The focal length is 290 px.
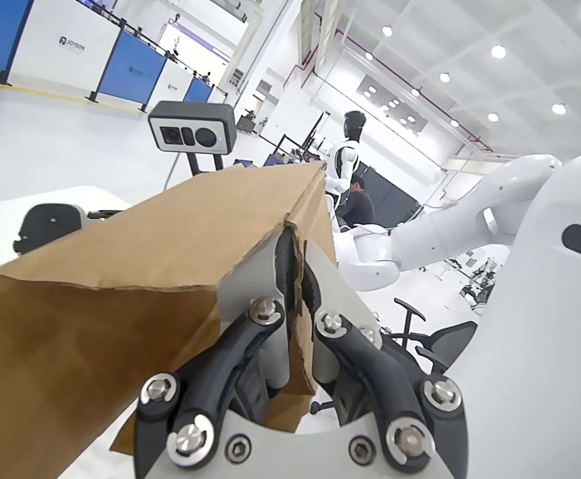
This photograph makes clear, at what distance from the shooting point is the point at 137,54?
161.43 inches

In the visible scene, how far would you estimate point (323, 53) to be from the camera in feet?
22.029

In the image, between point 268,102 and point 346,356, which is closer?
point 346,356

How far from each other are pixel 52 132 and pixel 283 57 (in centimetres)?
568.9

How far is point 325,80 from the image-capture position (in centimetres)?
685.9

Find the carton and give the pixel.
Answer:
(101, 295)

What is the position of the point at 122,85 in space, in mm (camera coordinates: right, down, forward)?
(-2432, -2224, 4207)

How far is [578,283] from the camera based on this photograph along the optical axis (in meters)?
0.237

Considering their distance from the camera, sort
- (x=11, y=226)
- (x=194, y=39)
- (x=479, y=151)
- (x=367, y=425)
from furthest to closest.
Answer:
(x=479, y=151) > (x=194, y=39) > (x=11, y=226) > (x=367, y=425)

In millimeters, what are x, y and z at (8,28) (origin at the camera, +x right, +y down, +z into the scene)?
(-2544, -1902, 2467)

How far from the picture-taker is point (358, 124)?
250.6 centimetres

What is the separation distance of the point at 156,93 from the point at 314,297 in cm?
590.8

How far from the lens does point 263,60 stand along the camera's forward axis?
16.676 feet

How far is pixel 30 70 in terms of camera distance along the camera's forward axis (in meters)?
2.917

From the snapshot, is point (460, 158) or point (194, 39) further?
point (460, 158)

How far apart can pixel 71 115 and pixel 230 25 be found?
14.464 feet

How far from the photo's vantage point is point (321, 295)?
100 millimetres

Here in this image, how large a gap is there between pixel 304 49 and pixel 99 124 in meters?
5.410
